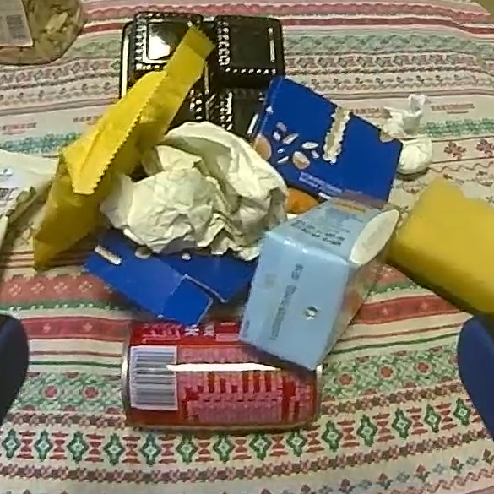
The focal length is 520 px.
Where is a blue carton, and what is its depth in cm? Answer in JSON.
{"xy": [327, 152], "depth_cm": 30.2}
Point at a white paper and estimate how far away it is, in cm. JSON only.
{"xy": [204, 194], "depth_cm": 25.3}
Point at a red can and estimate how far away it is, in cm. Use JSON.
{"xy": [186, 377], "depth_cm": 20.6}
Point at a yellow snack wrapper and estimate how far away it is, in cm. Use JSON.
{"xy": [138, 117], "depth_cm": 23.5}
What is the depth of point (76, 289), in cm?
28.0
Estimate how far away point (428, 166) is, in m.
0.343
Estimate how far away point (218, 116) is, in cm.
31.6
